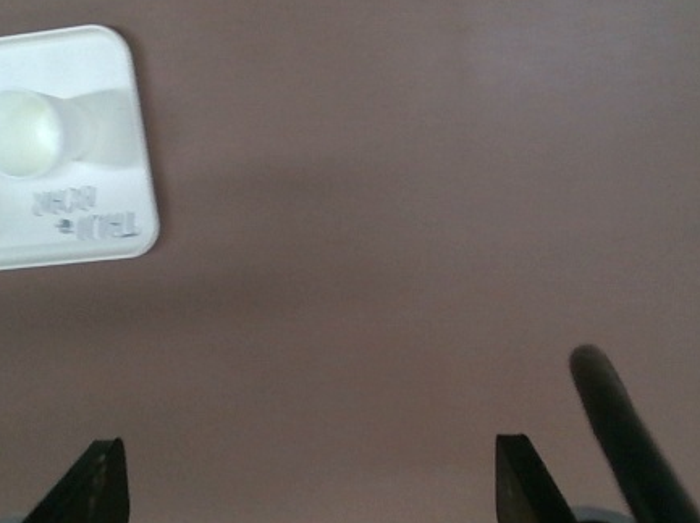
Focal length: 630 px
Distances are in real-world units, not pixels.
line length the spot at pixel (259,462) to the spot at pixel (505,418): 10.0 inches
viewer distance to the spot at pixel (275,284): 24.2 inches
dist the spot at pixel (448,310) to the spot at pixel (666,286): 8.0 inches
camera depth of the spot at pixel (505,418): 24.6 inches
the spot at pixel (327,138) distance from viewpoint: 22.7 inches
the spot at pixel (259,462) camera depth: 26.0 inches
the spot at pixel (401,517) depth: 26.0 inches
